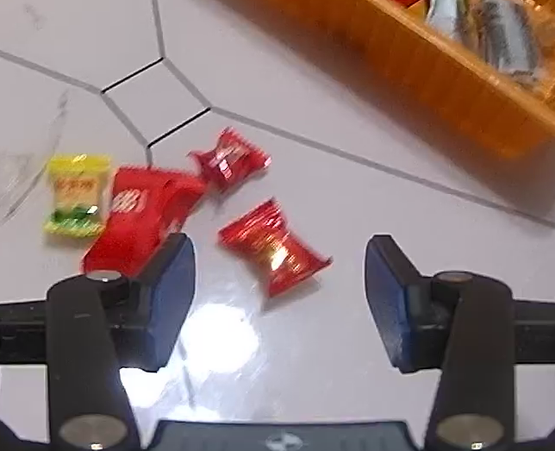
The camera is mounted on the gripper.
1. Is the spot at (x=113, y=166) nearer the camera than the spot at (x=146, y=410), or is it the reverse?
The spot at (x=146, y=410)
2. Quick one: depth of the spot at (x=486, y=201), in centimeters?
Approx. 36.8 cm
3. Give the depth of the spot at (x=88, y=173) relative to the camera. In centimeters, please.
Approx. 31.2 cm
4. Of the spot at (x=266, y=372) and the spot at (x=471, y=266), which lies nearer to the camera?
The spot at (x=266, y=372)
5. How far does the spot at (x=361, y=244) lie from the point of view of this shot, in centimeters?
Approx. 34.0 cm
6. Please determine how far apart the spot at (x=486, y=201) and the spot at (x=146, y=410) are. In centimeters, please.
Approx. 22.4 cm
